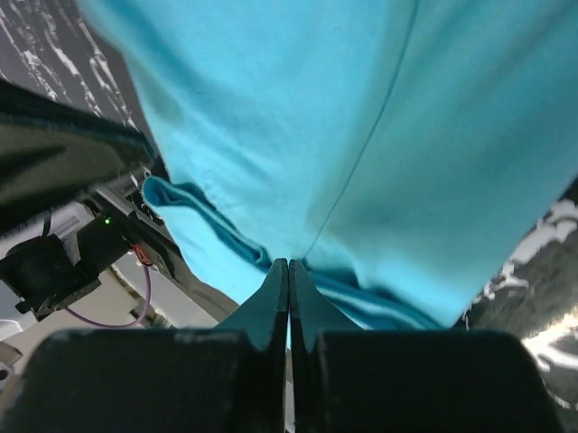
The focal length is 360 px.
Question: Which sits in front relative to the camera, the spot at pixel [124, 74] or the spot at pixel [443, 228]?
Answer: the spot at pixel [443, 228]

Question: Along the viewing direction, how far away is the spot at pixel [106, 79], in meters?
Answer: ~0.240 m

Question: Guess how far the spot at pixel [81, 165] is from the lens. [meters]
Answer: ~0.158 m

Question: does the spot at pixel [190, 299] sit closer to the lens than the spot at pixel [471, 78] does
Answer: no

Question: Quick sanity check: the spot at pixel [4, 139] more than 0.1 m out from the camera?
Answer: yes

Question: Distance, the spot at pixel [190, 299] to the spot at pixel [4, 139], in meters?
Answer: ~0.425 m

